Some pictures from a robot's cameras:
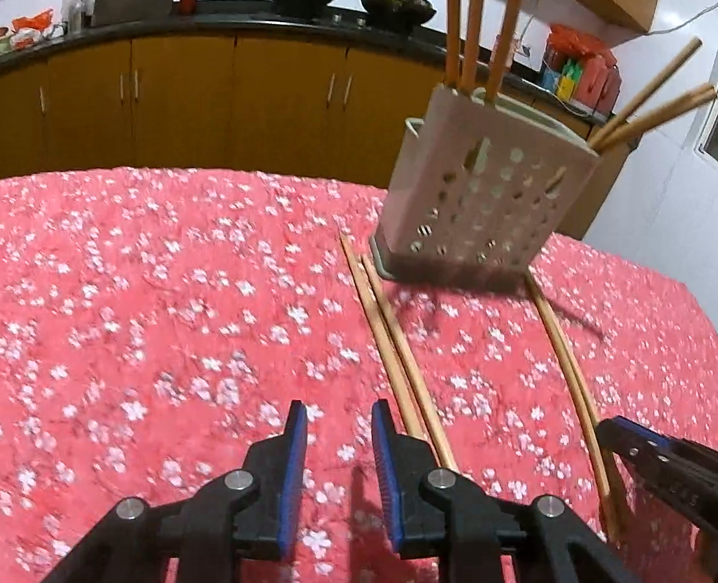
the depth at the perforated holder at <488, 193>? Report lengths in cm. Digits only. 22.0
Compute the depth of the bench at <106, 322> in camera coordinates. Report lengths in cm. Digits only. 17.7
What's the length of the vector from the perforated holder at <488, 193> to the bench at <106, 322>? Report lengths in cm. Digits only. 25.2
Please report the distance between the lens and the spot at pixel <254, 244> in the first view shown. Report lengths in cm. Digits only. 25.9
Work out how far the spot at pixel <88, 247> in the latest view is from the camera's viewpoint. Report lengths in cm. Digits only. 21.7
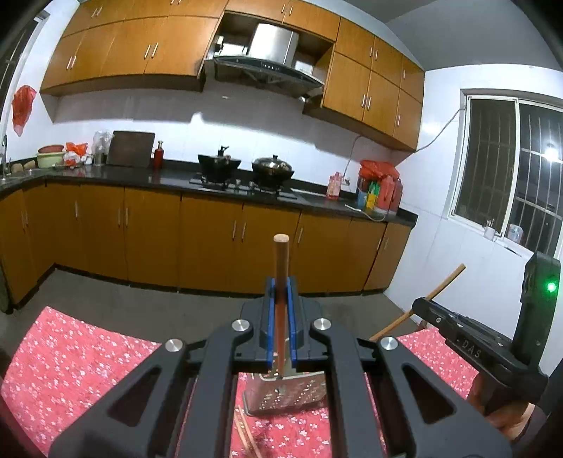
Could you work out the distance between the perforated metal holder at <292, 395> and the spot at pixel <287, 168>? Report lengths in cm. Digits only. 141.8
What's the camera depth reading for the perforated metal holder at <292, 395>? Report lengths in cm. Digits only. 24.1
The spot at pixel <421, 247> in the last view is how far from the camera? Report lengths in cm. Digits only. 166.4
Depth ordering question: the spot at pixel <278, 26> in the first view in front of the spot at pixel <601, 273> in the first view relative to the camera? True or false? false
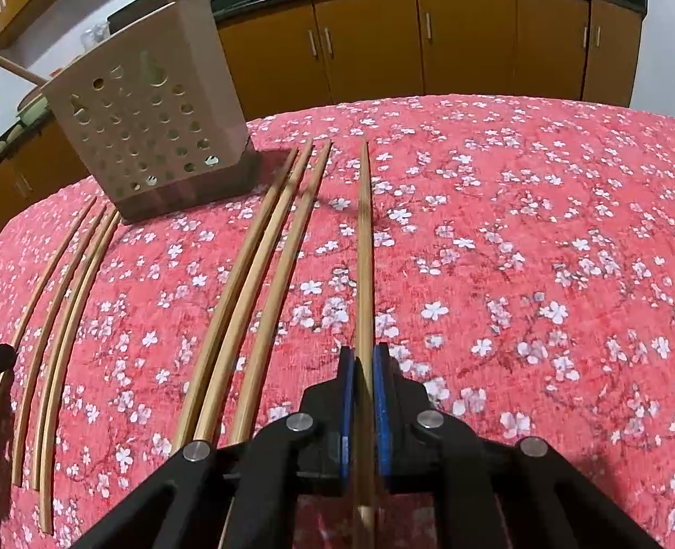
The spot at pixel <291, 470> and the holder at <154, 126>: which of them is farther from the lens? holder at <154, 126>
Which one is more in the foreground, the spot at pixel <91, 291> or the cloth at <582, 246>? cloth at <582, 246>
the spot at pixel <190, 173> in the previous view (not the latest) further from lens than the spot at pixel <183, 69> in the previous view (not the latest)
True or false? true
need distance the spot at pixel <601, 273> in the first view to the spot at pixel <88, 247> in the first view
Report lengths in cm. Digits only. 55.1
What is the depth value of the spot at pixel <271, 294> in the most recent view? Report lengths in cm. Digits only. 15.9
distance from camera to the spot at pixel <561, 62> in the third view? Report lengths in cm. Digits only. 98.8
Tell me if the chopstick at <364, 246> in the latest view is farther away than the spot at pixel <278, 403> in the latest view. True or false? true
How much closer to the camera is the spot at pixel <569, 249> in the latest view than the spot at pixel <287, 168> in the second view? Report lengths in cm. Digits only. 134.7
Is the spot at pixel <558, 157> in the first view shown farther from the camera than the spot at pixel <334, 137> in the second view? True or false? false
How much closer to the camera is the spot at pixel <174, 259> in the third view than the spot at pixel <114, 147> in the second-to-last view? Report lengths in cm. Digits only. 109.8
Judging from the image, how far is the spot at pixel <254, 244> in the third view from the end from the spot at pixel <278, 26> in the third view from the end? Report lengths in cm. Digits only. 110.7
